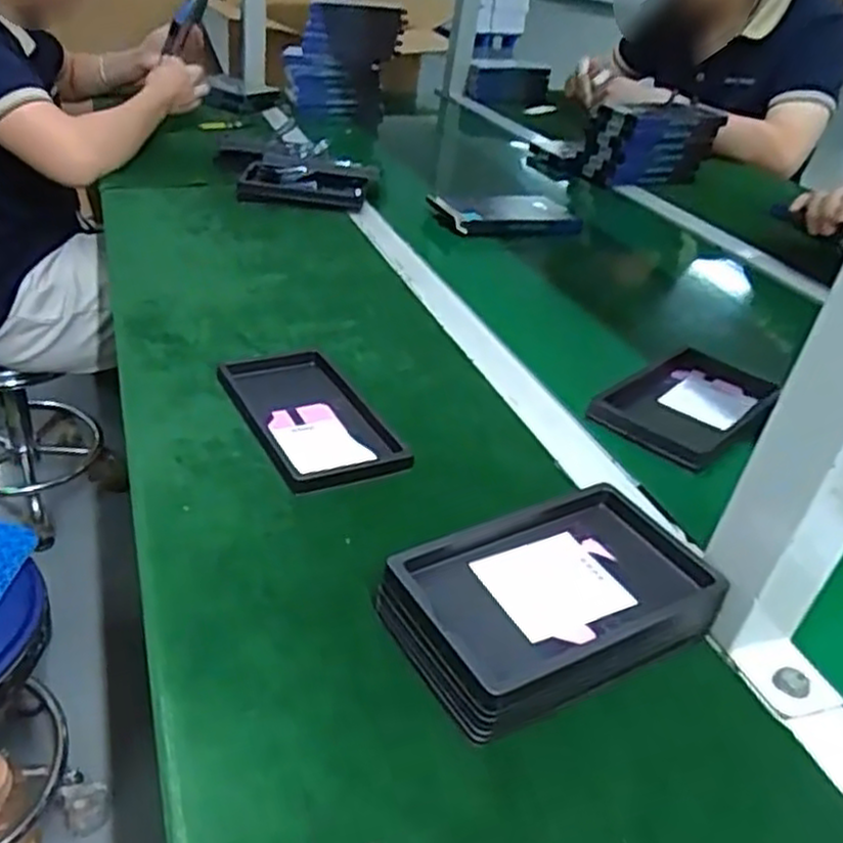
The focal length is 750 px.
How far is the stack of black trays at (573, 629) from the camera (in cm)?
39.9
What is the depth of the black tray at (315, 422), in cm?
55.9
